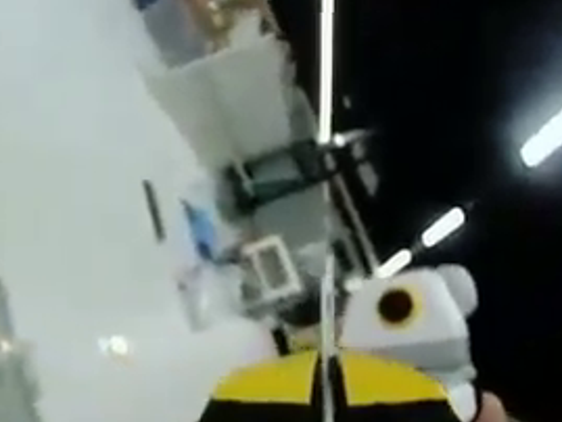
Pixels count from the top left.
the point at (527, 180) depth beyond the point at (92, 404): 2.81 m.
farther of the point at (97, 306) and the point at (182, 145): The point at (182, 145).
measured depth of the point at (159, 11): 1.43 m.
